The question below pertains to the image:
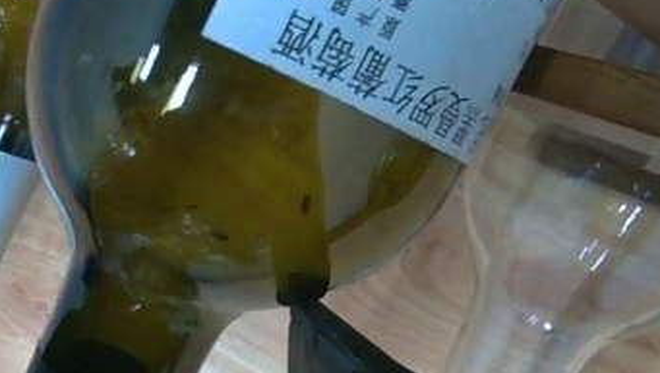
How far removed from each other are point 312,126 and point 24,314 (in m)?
0.233

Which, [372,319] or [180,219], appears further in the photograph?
[372,319]

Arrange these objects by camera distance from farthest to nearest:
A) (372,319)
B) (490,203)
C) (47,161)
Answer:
(372,319)
(490,203)
(47,161)

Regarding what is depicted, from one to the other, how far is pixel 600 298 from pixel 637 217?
20 mm

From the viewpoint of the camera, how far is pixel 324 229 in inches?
4.77

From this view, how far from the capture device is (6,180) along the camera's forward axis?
0.214 m

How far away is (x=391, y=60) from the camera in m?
0.108

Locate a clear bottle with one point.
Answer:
(585, 258)

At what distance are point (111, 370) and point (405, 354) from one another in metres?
0.176

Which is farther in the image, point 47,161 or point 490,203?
point 490,203

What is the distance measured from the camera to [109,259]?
127mm

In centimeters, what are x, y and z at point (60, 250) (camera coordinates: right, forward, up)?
(-10.2, 30.5, -2.4)

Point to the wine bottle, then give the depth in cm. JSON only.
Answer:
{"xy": [217, 161], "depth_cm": 11.4}

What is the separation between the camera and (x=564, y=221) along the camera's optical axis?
0.668 ft

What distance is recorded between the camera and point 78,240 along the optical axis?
13.1 cm

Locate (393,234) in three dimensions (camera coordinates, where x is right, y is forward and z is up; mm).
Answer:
(9, 129, -7)

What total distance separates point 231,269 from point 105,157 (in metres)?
0.025

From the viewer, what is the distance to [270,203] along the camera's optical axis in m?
0.117

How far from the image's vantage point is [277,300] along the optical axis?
0.429ft
